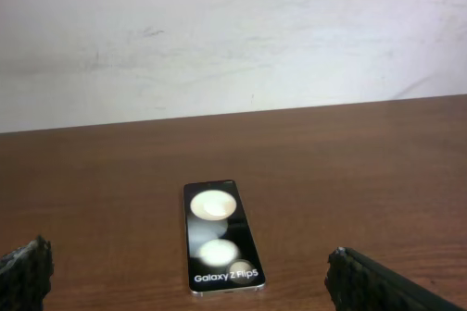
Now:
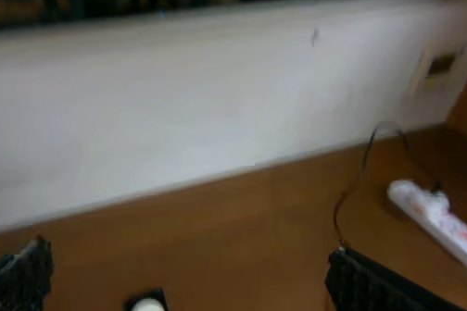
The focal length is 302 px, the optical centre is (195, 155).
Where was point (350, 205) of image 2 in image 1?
out of view
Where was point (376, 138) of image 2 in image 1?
out of view
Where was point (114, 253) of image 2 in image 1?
[180, 148]
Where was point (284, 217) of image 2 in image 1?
[412, 139]
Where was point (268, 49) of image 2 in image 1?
out of view
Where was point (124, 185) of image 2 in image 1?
[202, 90]
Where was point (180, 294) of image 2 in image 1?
[258, 189]
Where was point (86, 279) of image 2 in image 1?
[144, 164]
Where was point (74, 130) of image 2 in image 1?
[157, 0]
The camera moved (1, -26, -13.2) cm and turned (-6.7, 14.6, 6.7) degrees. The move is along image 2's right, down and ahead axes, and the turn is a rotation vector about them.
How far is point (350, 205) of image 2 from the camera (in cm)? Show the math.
In image 1: out of view, so can't triangulate
Depth by eye ≈ 70.5 cm
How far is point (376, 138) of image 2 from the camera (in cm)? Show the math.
In image 1: out of view, so can't triangulate
Depth by eye ≈ 90.6 cm
